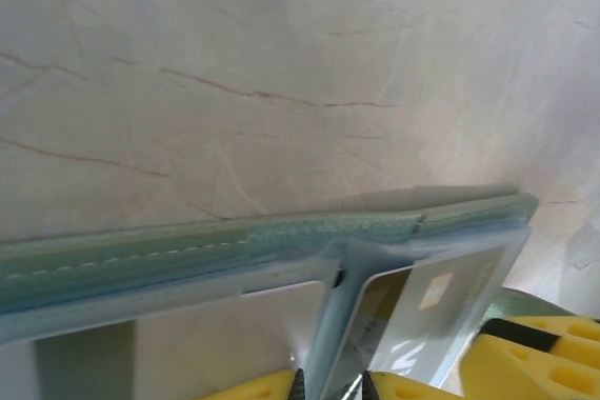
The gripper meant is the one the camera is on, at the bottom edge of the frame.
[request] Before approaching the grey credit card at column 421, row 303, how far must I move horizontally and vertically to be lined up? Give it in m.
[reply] 0.023 m right and 0.009 m up
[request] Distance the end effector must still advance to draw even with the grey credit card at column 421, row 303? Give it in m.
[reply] 0.021 m
